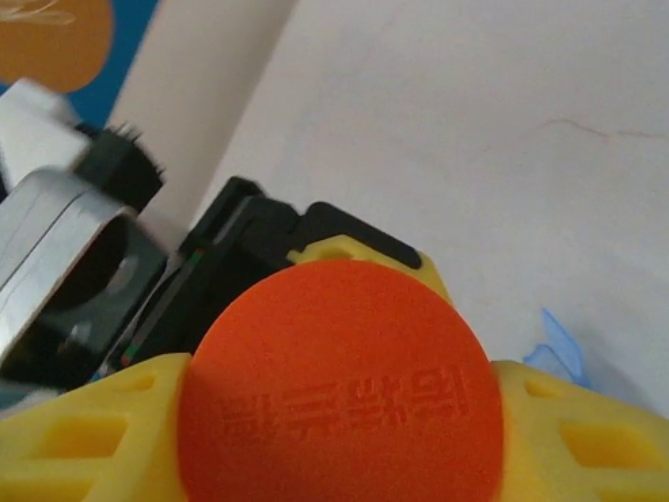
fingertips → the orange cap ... 1.8cm
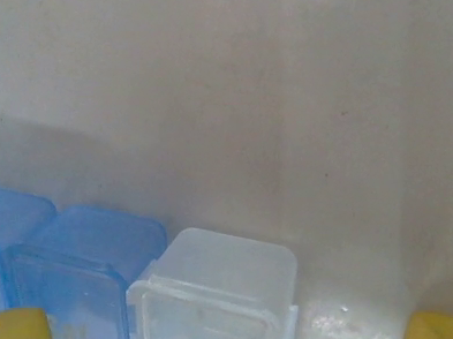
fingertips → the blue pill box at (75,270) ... 3.3cm
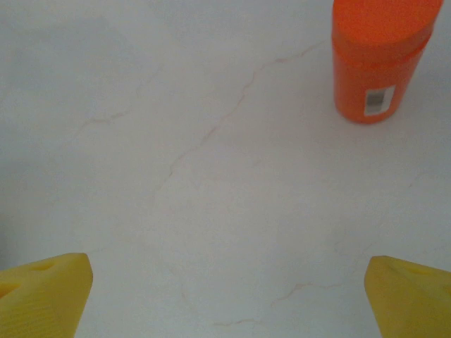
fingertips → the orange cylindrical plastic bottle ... 13.3cm
